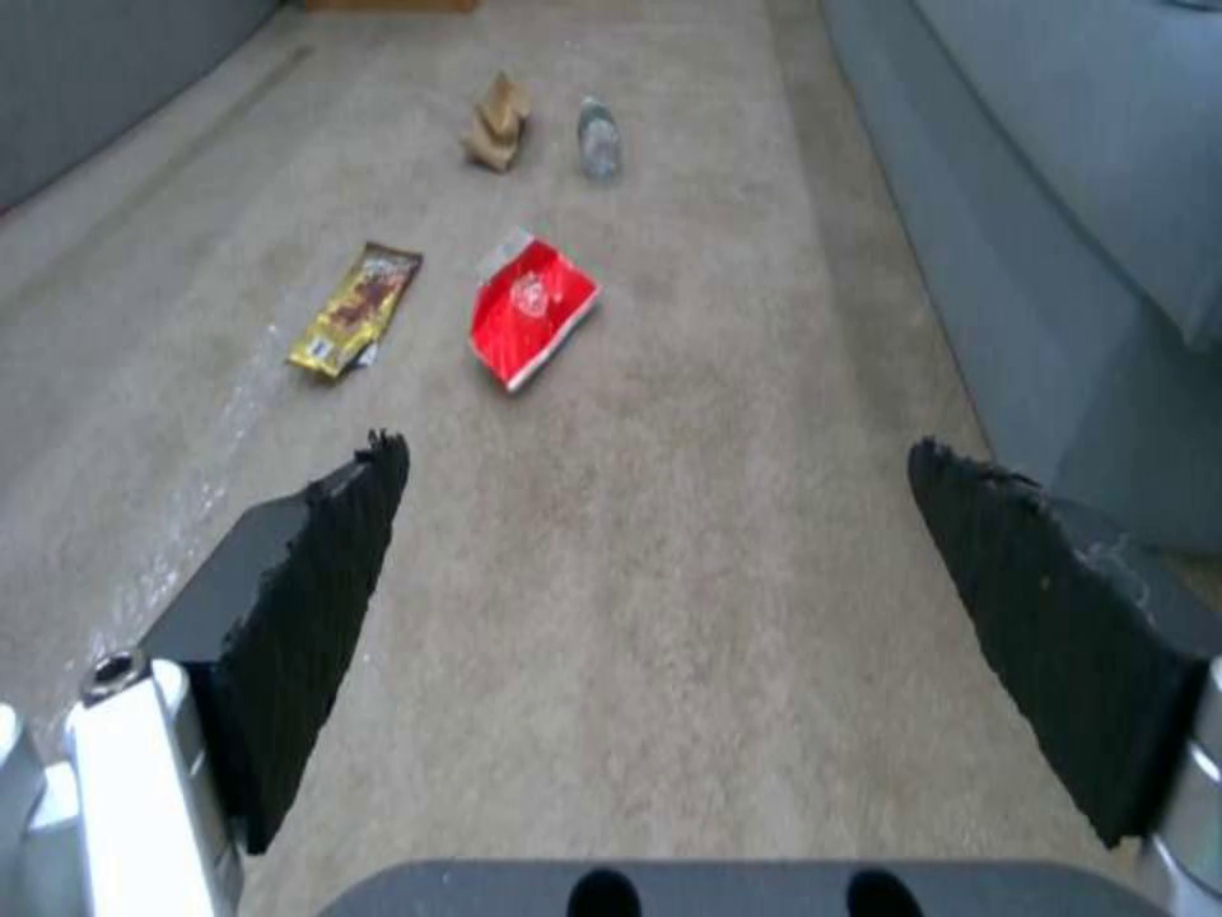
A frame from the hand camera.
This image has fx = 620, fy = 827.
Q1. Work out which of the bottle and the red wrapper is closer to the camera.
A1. the red wrapper

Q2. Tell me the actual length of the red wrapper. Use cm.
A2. 14.2 cm

